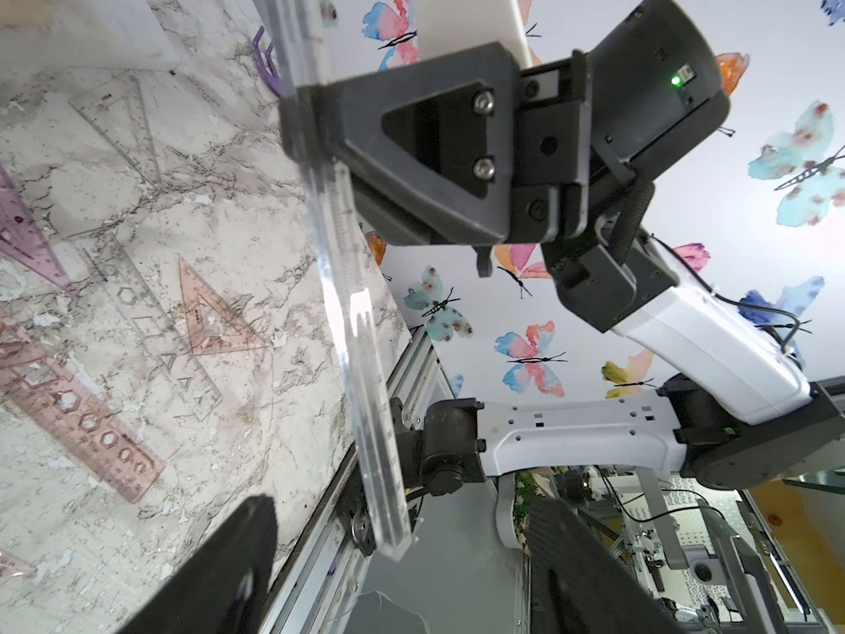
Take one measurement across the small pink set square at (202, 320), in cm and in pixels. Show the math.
True span ≈ 4.6 cm
Opposite edges: (188, 335), (224, 299)
Span in the image = √((224 - 188)² + (335 - 299)²) = 51 px
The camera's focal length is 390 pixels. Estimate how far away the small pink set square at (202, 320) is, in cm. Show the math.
Depth = focal length · true span / span in the image = 390 · 4.6 / 51 = 35.2 cm
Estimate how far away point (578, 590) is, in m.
0.070
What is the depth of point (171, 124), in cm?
38.4
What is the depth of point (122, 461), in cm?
26.4
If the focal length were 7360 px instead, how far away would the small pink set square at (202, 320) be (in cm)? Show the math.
Depth = focal length · true span / span in the image = 7360 · 4.6 / 51 = 663.8 cm
